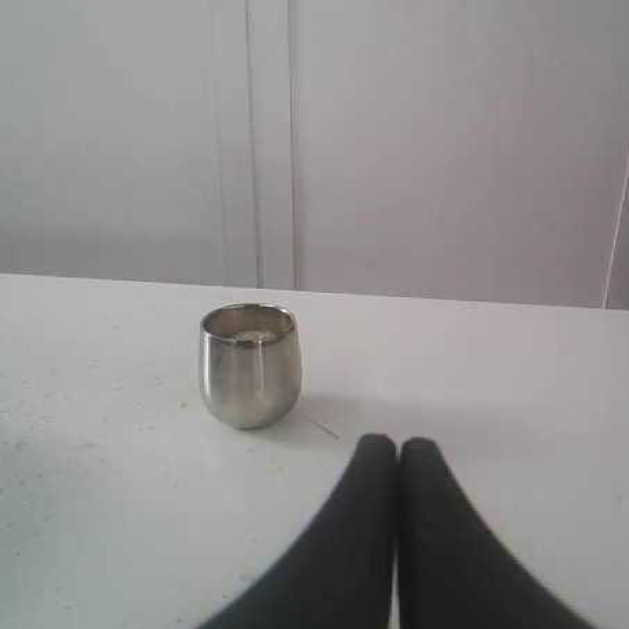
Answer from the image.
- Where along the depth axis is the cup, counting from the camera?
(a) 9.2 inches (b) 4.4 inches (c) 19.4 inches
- (c) 19.4 inches
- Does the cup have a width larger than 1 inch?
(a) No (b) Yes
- (b) Yes
